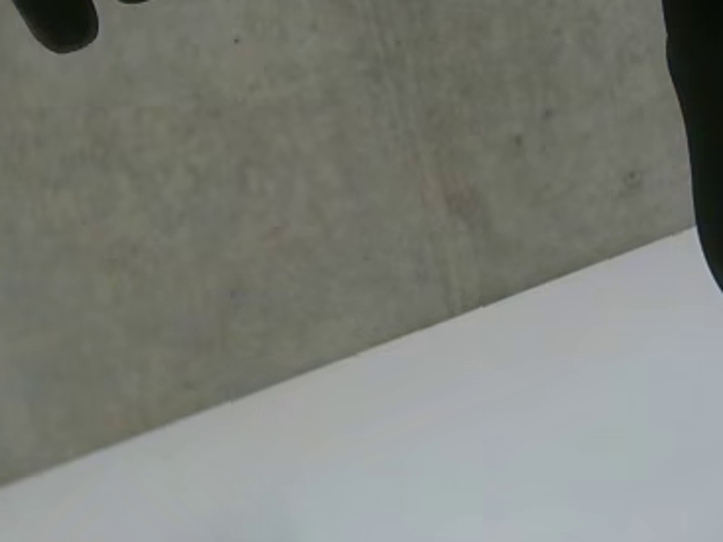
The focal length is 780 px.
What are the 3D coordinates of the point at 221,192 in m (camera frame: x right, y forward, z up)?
(-0.131, 0.721, 0.074)

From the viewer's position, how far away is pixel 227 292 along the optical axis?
75.7cm

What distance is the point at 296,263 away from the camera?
77.1cm

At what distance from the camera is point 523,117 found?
0.799 meters

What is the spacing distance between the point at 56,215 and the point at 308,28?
281 millimetres

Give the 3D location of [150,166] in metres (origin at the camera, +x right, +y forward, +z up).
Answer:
(-0.190, 0.690, 0.094)

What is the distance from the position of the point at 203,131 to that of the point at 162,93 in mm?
50

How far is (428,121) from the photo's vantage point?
766mm

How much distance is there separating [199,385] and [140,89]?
0.975 ft

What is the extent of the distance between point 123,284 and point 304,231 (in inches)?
6.99

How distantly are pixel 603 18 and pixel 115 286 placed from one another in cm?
56.2

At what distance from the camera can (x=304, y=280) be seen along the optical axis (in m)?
0.781

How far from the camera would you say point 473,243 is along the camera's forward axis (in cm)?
83.3

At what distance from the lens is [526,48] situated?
77.5cm

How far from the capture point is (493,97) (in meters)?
0.781

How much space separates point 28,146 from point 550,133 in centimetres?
51.6

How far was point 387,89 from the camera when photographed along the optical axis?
0.740 meters

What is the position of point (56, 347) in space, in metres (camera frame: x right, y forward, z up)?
(-0.281, 0.717, -0.070)
